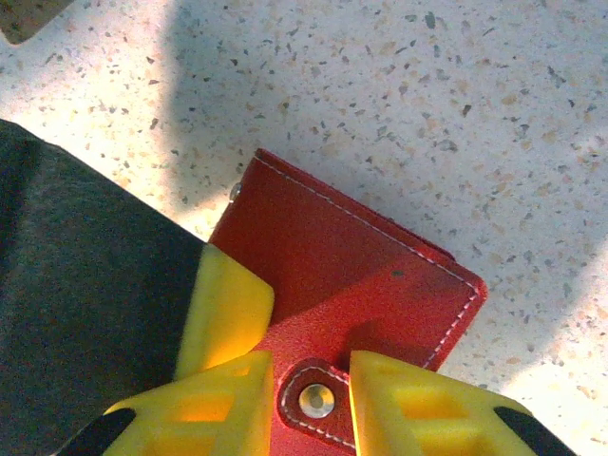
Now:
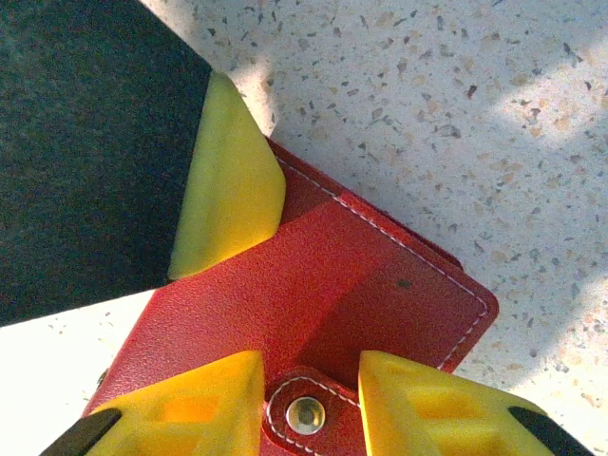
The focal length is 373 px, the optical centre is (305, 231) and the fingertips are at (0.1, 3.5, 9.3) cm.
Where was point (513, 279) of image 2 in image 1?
[509, 279]
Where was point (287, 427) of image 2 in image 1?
[300, 413]
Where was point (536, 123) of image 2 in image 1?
[525, 138]
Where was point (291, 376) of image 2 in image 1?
[302, 366]
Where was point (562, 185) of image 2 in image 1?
[552, 193]
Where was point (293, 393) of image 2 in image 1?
[304, 381]
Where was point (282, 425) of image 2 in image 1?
[295, 410]
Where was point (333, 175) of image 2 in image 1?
[343, 187]
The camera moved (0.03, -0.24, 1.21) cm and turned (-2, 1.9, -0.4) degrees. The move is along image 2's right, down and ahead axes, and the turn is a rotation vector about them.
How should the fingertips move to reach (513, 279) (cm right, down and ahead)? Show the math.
Same point in image 1: (509, 279)
Lens distortion: small
Without the rotation = (509, 279) rotated by (2, -1.9, 0.4) degrees = (492, 266)
Shift in x = 492 − 513 = -21 px
Pixels from centre = 492 − 305 = 187 px
Depth = (focal length × move right − pixels from centre × move ahead) / shift = (373 × 0.03 − 187 × 1.21) / (-21) = (11.19 − 226.27) / (-21) = -215.08 / (-21) = 10.2 cm
Right of the camera = (x − centre x) × depth / focal length = (513 − 305) × 10.2 / 373 = 5.7 cm
Down from the camera = (y − centre y) × depth / focal length = (279 − 231) × 10.2 / 373 = 1.3 cm
From the fingertips = (right, down, depth) − fingertips = (5.7, 1.3, 10.2) − (0.1, 3.5, 9.3) = (5.6, -2.2, 0.9) cm
If I closed now, would that point be between the fingertips? no
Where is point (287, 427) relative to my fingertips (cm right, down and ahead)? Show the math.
Same point in image 1: (300, 413)
Lens distortion: small
Without the rotation = (300, 413) rotated by (2, -1.9, 0.4) degrees = (287, 397)
Shift in y = 397 − 427 = -30 px
Pixels from centre = 397 − 231 = 166 px
Depth = (focal length × move down − pixels from centre × move ahead) / shift = (373 × (-0.24) − 166 × 1.21) / (-30) = (-89.52 − 200.86) / (-30) = -290.38 / (-30) = 9.7 cm
Right of the camera = (x − centre x) × depth / focal length = (287 − 305) × 9.7 / 373 = -0.5 cm
Down from the camera = (y − centre y) × depth / focal length = (427 − 231) × 9.7 / 373 = 5.1 cm
From the fingertips = (right, down, depth) − fingertips = (-0.5, 5.1, 9.7) − (0.1, 3.5, 9.3) = (-0.6, 1.6, 0.4) cm
If I closed now, would that point be between the fingertips? maybe
